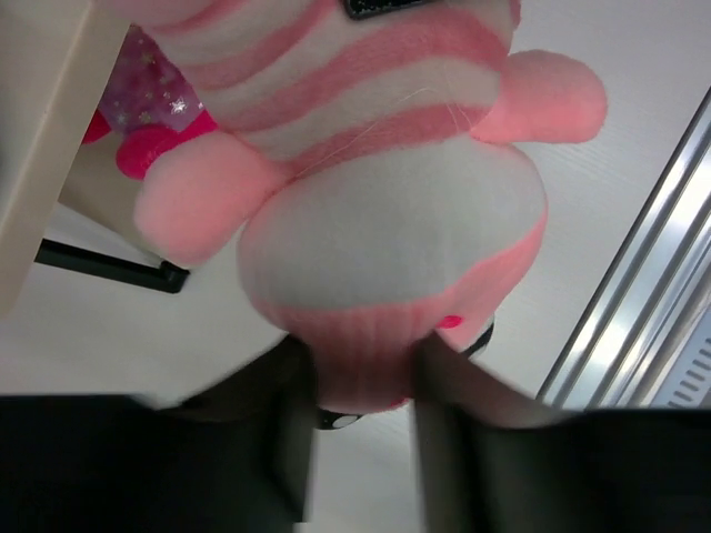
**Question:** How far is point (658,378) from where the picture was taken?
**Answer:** 39 cm.

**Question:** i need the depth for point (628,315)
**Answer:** 39 cm.

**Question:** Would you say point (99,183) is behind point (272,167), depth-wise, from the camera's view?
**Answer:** Yes.

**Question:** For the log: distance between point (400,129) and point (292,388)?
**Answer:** 6 cm.

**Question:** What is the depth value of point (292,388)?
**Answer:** 9 cm.

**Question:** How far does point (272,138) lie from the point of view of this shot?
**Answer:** 10 cm.

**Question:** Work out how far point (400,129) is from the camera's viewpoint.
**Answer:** 10 cm.

